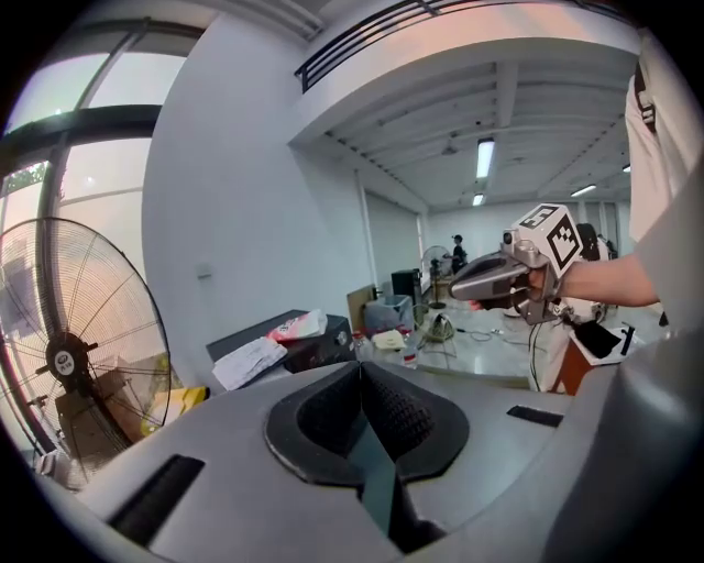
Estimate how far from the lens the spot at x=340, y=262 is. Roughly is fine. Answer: 6 feet
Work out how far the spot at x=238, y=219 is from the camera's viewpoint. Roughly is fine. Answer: 3 feet
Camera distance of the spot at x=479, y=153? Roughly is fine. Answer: 5 feet
